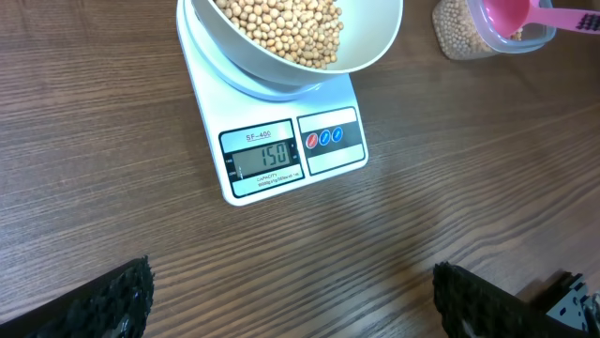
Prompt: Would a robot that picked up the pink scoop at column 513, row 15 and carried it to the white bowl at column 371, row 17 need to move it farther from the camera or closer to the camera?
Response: closer

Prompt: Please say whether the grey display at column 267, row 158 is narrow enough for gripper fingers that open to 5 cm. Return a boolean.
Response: true

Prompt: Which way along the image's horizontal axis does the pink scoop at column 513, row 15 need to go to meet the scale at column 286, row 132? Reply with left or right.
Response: left

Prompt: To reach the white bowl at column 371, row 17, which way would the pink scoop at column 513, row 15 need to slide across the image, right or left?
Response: left

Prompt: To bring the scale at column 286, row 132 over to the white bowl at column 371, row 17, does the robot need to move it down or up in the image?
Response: up

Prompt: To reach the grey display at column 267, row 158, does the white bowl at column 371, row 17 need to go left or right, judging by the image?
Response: left

